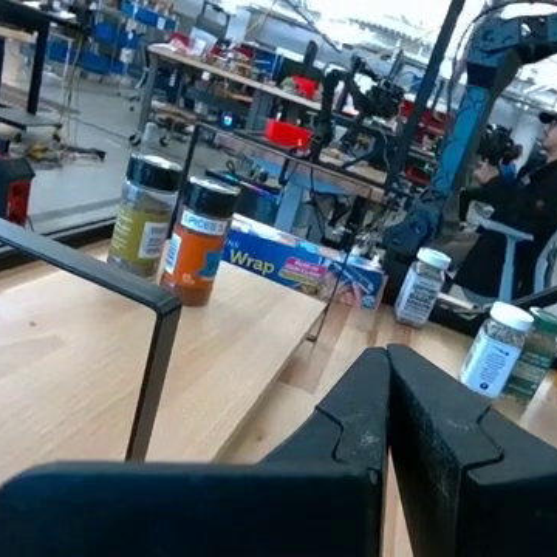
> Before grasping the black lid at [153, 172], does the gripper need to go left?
Yes
